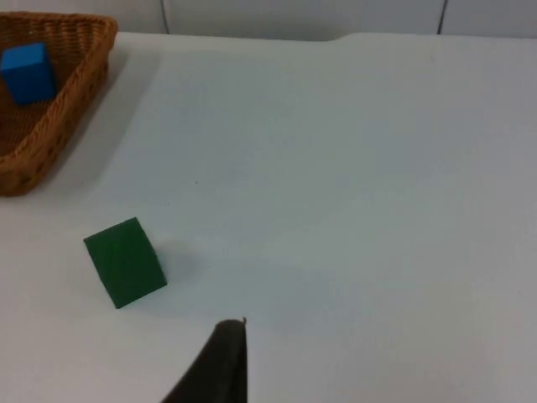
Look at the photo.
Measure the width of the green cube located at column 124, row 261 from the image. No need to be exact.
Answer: About 0.05 m.
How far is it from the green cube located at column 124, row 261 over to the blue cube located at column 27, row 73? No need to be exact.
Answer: About 0.32 m.
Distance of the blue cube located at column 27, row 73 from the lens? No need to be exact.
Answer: About 0.62 m.
